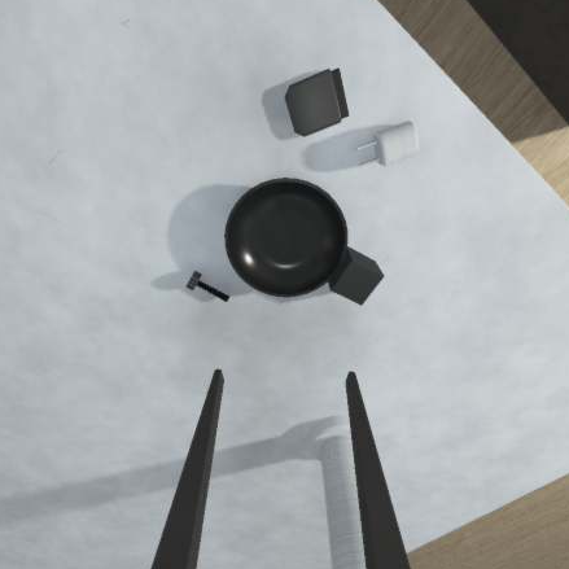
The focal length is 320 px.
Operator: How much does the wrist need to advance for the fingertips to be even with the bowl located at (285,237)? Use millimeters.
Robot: around 187 mm
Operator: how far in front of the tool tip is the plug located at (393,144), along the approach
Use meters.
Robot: around 0.191 m
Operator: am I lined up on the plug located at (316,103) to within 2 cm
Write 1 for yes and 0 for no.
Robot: 0
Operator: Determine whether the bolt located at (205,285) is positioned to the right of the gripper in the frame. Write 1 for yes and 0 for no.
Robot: 0
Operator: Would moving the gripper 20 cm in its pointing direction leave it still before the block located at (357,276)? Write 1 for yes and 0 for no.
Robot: 0
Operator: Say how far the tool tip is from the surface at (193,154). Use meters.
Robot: around 0.225 m
